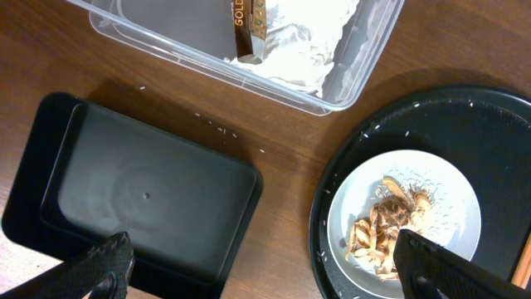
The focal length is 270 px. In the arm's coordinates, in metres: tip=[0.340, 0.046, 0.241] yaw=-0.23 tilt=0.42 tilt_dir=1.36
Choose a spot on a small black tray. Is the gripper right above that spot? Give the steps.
Small black tray: pixel (113, 177)
Spot straight below the gripper: (266, 169)
Error right in the image ≈ -0.198 m
Error up in the image ≈ -0.013 m
Image right, in the arm's axes = (cos(yaw), sin(yaw)) = (cos(-0.23), sin(-0.23)) = (0.974, -0.228)
Image up, in the arm's axes = (-sin(yaw), cos(yaw)) = (0.228, 0.974)
Move = error right × image right + error up × image up = -0.198 × (0.974, -0.228) + (-0.013) × (0.228, 0.974) = (-0.196, 0.032) m
New position = tip + move = (0.340, 0.046) + (-0.196, 0.032) = (0.144, 0.078) m
Length of the move = √((-0.196)² + 0.032²) = 0.199 m
Lined up (within 0.02 m)? 0.199 ≥ 0.02, so no
